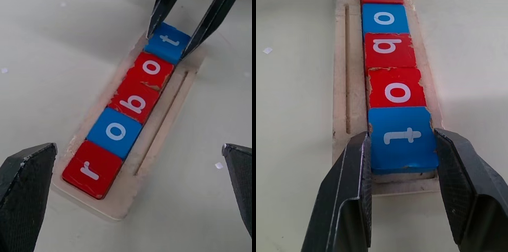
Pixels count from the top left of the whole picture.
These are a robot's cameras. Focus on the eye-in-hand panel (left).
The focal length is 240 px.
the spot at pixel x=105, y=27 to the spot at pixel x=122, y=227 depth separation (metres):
0.07
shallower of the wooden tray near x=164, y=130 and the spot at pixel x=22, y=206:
spot at pixel x=22, y=206
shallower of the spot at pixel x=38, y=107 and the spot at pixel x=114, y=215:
spot at pixel x=114, y=215
